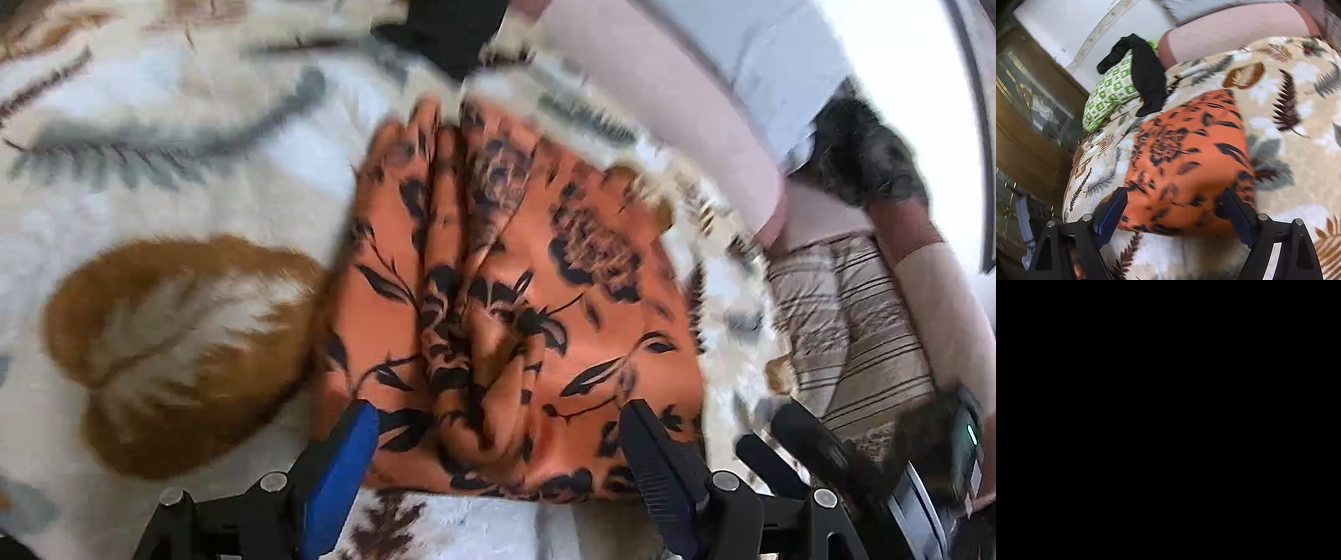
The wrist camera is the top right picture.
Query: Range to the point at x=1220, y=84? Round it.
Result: It's 0.36 metres away.
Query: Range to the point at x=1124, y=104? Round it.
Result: It's 0.61 metres away.
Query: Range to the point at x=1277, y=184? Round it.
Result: It's 0.15 metres away.
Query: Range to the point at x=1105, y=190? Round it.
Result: It's 0.36 metres away.
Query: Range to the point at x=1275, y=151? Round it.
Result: It's 0.18 metres away.
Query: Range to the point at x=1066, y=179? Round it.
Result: It's 0.86 metres away.
